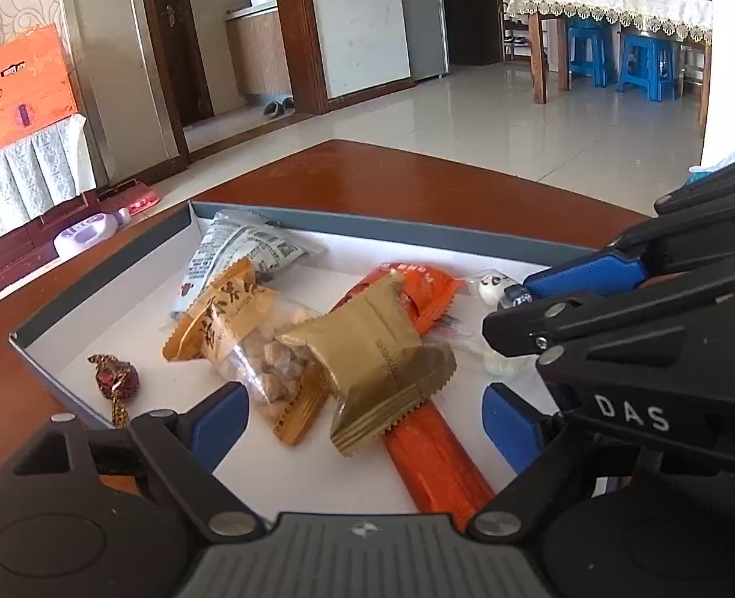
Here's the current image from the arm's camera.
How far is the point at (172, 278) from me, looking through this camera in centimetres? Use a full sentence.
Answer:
The depth of the point at (172, 278) is 30.1 centimetres.
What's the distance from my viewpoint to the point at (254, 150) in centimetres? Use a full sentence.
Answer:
The point at (254, 150) is at a depth of 216.0 centimetres.
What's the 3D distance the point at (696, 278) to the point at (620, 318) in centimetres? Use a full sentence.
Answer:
The vector from the point at (696, 278) to the point at (620, 318) has a length of 2.1 centimetres.
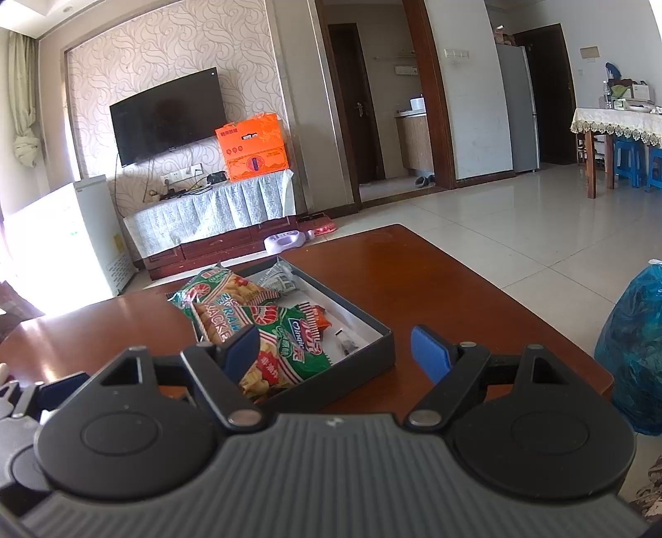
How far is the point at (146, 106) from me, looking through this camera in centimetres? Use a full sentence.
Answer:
The depth of the point at (146, 106) is 182.5 centimetres.
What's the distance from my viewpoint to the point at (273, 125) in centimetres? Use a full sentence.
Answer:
The point at (273, 125) is at a depth of 175.9 centimetres.
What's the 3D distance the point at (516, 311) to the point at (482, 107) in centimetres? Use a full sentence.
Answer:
The vector from the point at (516, 311) to the point at (482, 107) has a length of 293.6 centimetres.
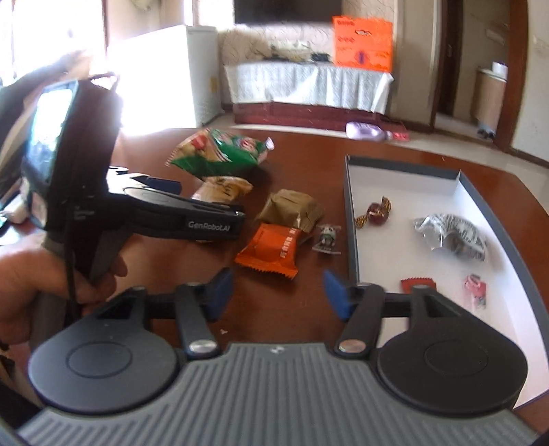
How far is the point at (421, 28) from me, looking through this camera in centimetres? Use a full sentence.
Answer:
The depth of the point at (421, 28) is 134.2 centimetres.
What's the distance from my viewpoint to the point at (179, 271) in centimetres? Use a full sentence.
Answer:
The point at (179, 271) is at a depth of 22.0 centimetres.
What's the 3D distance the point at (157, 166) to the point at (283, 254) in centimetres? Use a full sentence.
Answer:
The vector from the point at (157, 166) to the point at (283, 254) has a length of 30.6 centimetres.
